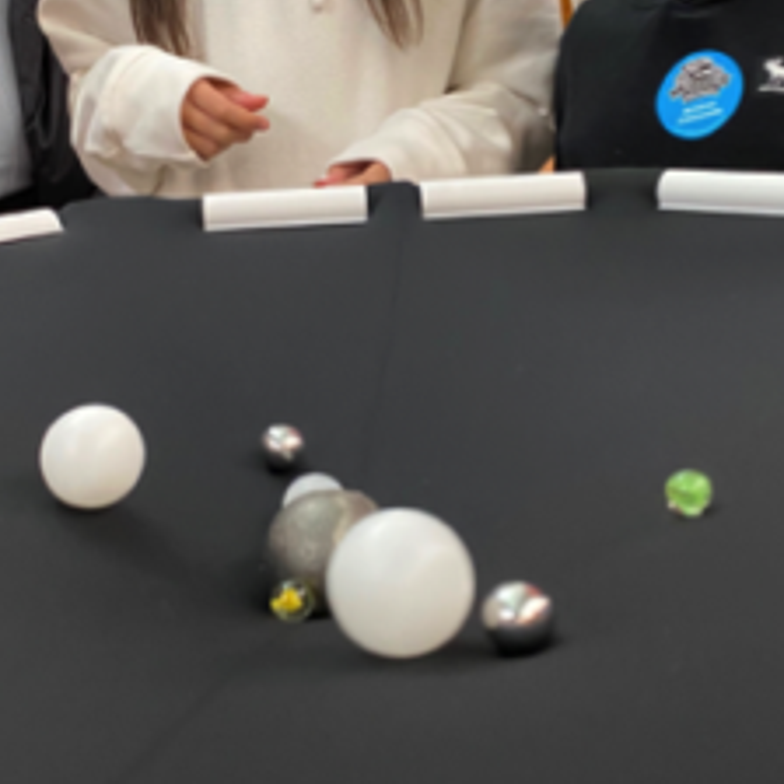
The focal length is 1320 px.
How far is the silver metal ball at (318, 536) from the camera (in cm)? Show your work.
Endpoints: (341, 488), (280, 582)
True span ≈ 4.2 cm
Apparent span = √((341 − 280)² + (582 − 488)²) = 112 px
Distance = focal length × true span ÷ apparent span = 1320 × 4.2 ÷ 112 = 49.5 cm
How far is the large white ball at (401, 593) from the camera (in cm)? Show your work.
Endpoints: (400, 507), (400, 659)
True span ≈ 4.8 cm
Apparent span = 659 − 507 = 152 px
Distance = focal length × true span ÷ apparent span = 1320 × 4.8 ÷ 152 = 41.7 cm
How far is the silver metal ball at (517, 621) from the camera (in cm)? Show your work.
Endpoints: (480, 617), (554, 617)
True span ≈ 2.5 cm
Apparent span = 554 − 480 = 74 px
Distance = focal length × true span ÷ apparent span = 1320 × 2.5 ÷ 74 = 44.6 cm
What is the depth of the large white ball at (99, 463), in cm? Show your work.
Endpoints: (38, 457), (146, 457)
True span ≈ 4.5 cm
Apparent span = 146 − 38 = 108 px
Distance = focal length × true span ÷ apparent span = 1320 × 4.5 ÷ 108 = 55.0 cm
